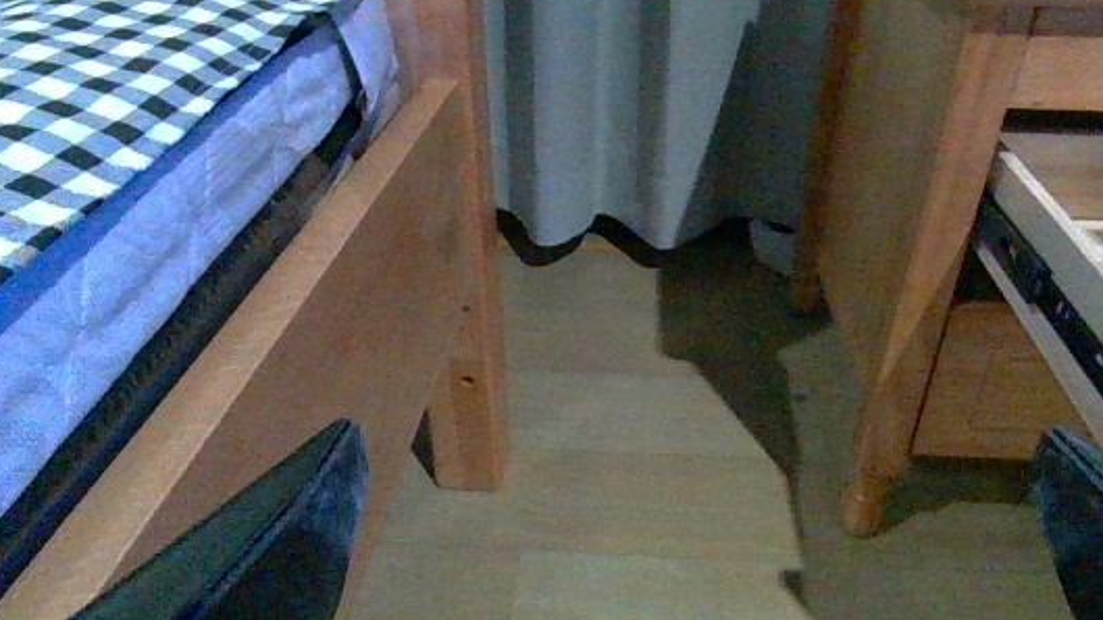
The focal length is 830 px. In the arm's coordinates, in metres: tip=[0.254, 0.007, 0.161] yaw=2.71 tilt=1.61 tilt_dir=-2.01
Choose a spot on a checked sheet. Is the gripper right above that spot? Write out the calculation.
Checked sheet: at (123, 44)
Going straight down, the gripper lands: below the image
Error right in the image ~ -0.188 m
Error up in the image ~ 0.228 m
Image right, in the arm's axes = (cos(yaw), sin(yaw)) = (cos(2.71), sin(2.71)) = (-0.908, 0.418)
Image up, in the arm's axes = (-sin(yaw), cos(yaw)) = (-0.418, -0.908)
Move = error right * image right + error up * image up = -0.188 * (-0.908, 0.418) + 0.228 * (-0.418, -0.908) = (0.075, -0.286) m
Target = tip + move = (0.254, 0.007) + (0.075, -0.286) = (0.329, -0.279) m
Distance to move = sqrt(0.075**2 + (-0.286)**2) = 0.296 m
Lined up (within 0.02 m)? 0.296 >= 0.02, so no
